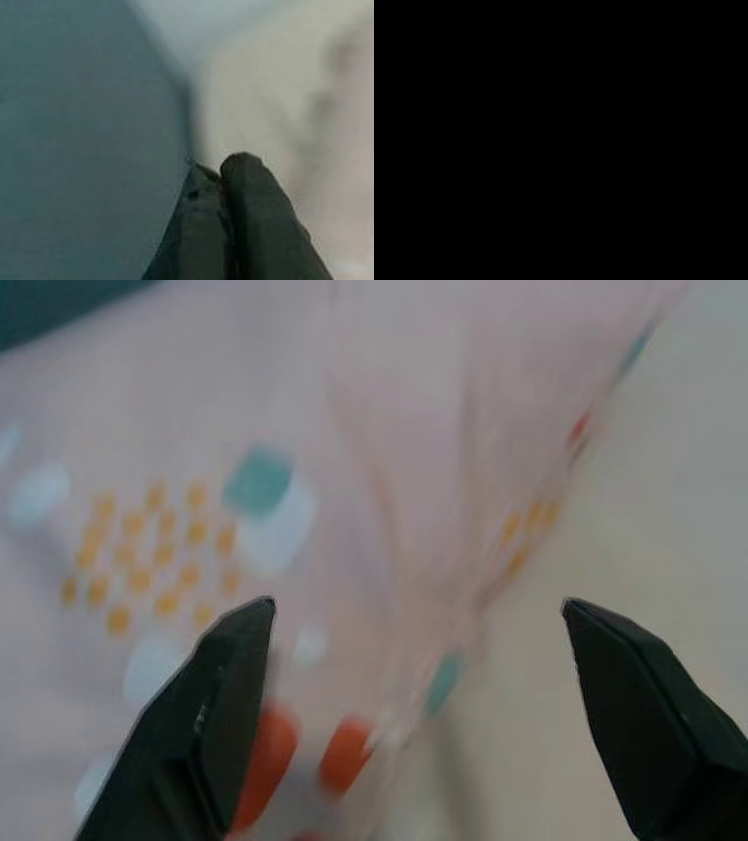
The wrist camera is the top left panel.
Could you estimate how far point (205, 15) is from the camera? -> Around 787 millimeters.
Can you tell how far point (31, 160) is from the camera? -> Looks like 340 millimeters.
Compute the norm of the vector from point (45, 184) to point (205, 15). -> Somewhere around 505 millimeters.
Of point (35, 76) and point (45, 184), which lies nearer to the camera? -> Going with point (45, 184).
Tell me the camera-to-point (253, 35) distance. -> 808 millimeters from the camera.
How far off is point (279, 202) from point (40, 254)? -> I'd say 246 millimeters.
